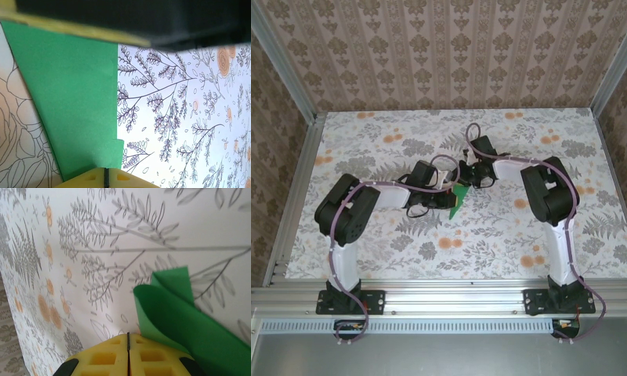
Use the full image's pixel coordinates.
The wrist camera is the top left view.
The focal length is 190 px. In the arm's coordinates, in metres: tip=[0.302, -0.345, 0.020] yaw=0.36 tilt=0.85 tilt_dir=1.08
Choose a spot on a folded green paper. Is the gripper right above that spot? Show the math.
Folded green paper: pixel (77, 99)
Going straight down, the gripper lands at: (98, 175)
Error right in the picture ~ -0.015 m
Error up in the picture ~ 0.039 m
Picture right, in the arm's axes = (cos(yaw), sin(yaw)) = (cos(0.36), sin(0.36)) = (0.936, 0.352)
Picture up, in the arm's axes = (-sin(yaw), cos(yaw)) = (-0.352, 0.936)
Move = error right * picture right + error up * picture up = -0.015 * (0.936, 0.352) + 0.039 * (-0.352, 0.936) = (-0.028, 0.031) m
Goal = tip + move = (0.302, -0.345) + (-0.028, 0.031) = (0.274, -0.314) m
Distance to move = sqrt((-0.028)**2 + 0.031**2) = 0.042 m
Lined up (within 0.02 m)? 0.042 >= 0.02, so no
